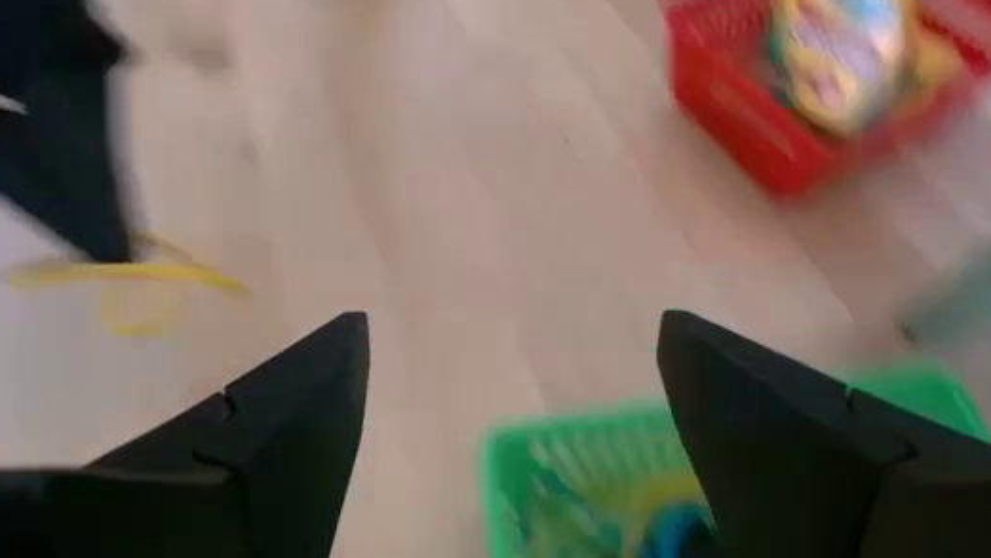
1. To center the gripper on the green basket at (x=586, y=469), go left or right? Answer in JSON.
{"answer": "right"}
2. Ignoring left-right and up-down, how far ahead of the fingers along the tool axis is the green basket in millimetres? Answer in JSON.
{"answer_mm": 81}
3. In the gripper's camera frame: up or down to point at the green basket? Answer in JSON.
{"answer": "down"}
